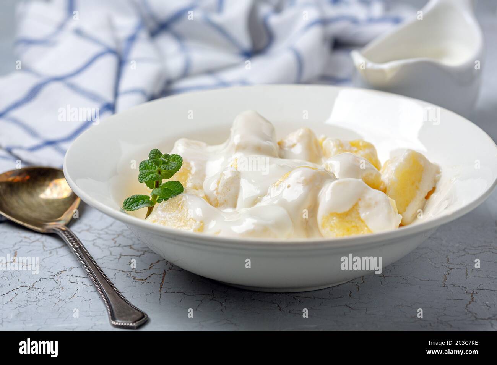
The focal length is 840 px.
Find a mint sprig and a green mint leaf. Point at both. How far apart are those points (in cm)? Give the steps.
Mint sprig: at (155, 180), depth ≈ 43.6 cm
Green mint leaf: at (167, 190), depth ≈ 42.2 cm
Offset across the image ≈ 0.9 cm
Depth offset = 43.6 - 42.2 = 1.4 cm
Distance = √(offset across the image² + depth offset²) = √(0.9² + 1.4²) = 1.7 cm
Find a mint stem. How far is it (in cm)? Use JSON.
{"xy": [153, 197], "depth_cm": 42.8}
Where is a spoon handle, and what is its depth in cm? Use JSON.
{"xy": [104, 285], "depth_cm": 41.1}
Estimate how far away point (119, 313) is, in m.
0.393
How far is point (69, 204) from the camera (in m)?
0.502
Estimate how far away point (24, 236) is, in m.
0.477
